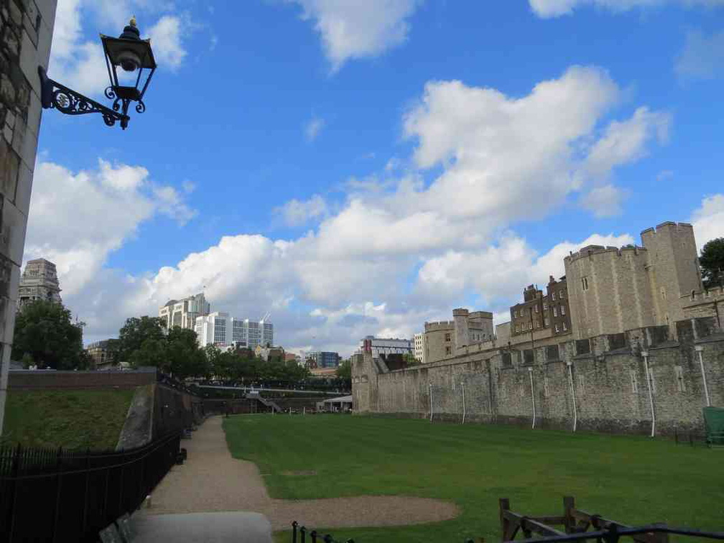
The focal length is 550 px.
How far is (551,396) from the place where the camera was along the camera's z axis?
3778 centimetres

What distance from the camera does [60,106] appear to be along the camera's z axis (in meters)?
6.03

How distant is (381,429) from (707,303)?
30857 millimetres

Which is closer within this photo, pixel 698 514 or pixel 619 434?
pixel 698 514

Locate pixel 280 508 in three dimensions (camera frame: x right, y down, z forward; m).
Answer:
(-2.05, 5.97, 13.94)

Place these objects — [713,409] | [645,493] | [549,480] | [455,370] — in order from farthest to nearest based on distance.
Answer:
1. [455,370]
2. [713,409]
3. [549,480]
4. [645,493]

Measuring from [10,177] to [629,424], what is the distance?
3325 centimetres

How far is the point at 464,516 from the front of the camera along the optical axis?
12.4 m

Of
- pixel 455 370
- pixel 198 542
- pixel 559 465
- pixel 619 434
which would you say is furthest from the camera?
pixel 455 370

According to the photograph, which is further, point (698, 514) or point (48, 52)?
point (698, 514)

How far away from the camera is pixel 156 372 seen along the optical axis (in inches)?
1313

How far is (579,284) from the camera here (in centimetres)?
6166

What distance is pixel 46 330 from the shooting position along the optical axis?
68375 mm

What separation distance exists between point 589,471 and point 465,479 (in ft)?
14.2

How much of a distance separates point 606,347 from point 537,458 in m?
14.2

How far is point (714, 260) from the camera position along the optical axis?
66.2 meters

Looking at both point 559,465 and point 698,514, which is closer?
point 698,514

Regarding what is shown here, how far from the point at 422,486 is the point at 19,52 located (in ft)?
49.6

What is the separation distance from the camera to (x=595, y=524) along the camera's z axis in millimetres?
6348

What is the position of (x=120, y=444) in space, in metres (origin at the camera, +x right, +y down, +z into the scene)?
(-11.89, 8.53, 27.27)

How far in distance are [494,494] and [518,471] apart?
449 centimetres

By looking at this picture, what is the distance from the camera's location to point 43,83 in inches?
234

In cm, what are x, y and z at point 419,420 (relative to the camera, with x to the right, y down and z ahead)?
(563, 1470, 5469)
